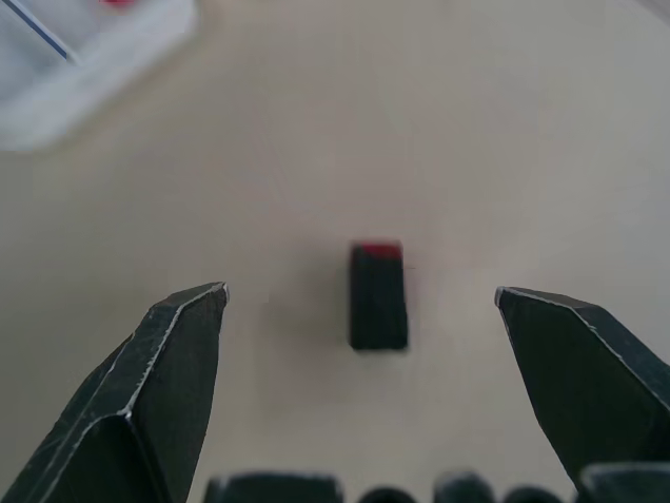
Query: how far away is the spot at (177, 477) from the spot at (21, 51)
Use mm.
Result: My estimate is 148mm.
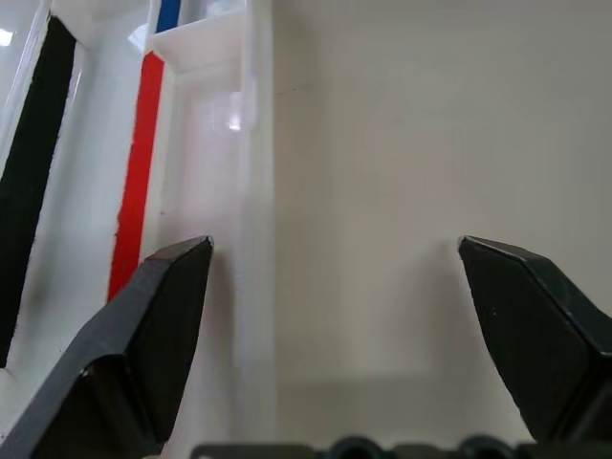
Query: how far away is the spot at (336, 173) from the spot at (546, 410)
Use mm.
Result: My estimate is 82mm.
